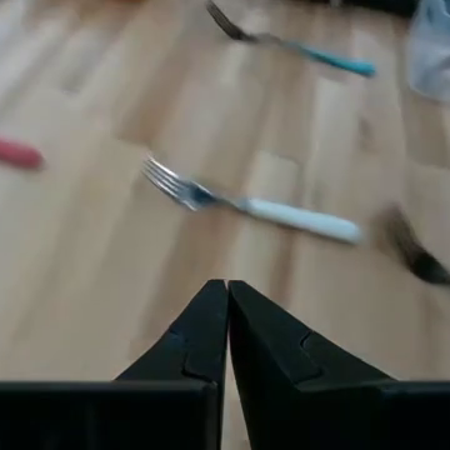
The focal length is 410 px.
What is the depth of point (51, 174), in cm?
31.9
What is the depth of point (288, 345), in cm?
6.9
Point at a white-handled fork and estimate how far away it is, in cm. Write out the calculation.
Pixel: (183, 189)
Opposite edges: (145, 174), (355, 243)
Size in pixels = sqrt((355 - 145)^2 + (243 - 174)^2) = 221 px
Physical size ≈ 17.2 cm
Distance from the camera = focal length * physical size / size in pixels = 410 * 17.2 / 221 = 31.9 cm
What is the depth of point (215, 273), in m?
0.280
